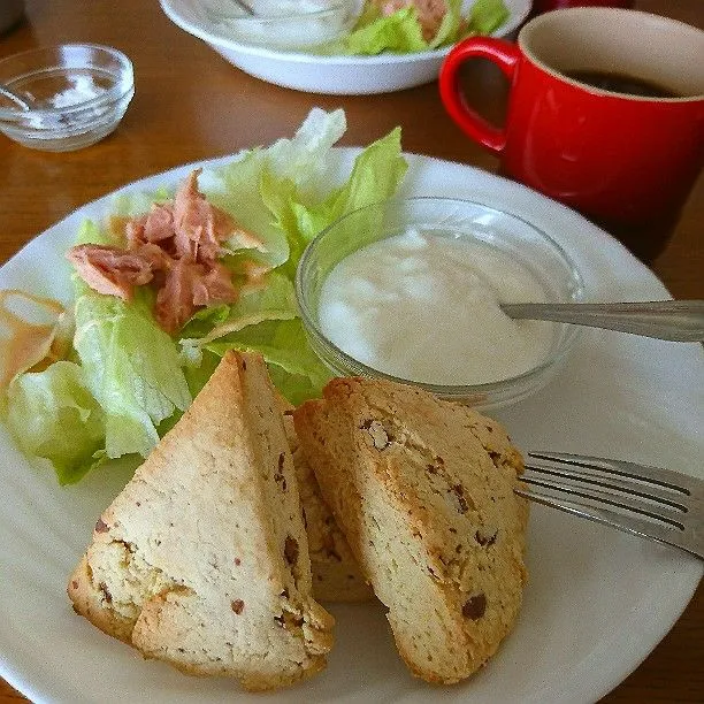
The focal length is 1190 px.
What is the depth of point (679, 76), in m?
0.421
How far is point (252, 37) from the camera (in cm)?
50.5
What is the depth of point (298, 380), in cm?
38.6
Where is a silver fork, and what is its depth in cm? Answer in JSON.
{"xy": [619, 496], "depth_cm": 32.5}
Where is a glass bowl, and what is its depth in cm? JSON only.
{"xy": [487, 247], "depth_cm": 41.5}
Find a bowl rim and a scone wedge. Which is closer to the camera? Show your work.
Bowl rim: at (431, 387), depth ≈ 34.5 cm
Scone wedge: at (213, 545), depth ≈ 29.3 cm
Compare the depths: 29.3 < 34.5
Closer: scone wedge
